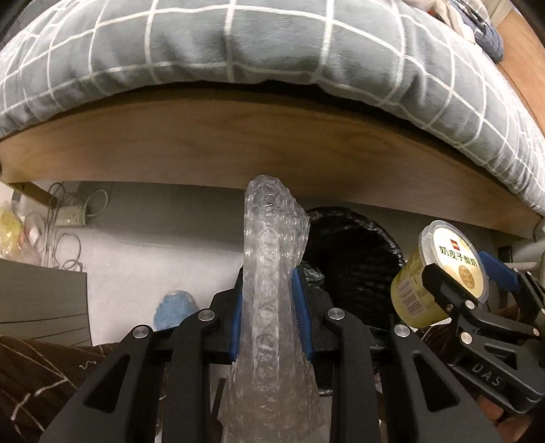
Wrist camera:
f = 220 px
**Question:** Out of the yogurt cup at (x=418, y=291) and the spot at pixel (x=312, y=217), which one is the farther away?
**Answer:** The spot at pixel (x=312, y=217).

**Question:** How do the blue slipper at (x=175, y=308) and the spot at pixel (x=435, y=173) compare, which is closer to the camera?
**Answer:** The spot at pixel (x=435, y=173).

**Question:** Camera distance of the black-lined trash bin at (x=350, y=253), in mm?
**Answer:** Around 380 mm.

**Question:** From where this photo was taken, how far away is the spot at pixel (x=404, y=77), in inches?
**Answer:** Around 3.5 in.

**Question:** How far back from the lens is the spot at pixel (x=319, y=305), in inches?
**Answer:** Around 3.3 in.

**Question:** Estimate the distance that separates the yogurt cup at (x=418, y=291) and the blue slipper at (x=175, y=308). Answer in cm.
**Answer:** Around 46.5 cm.

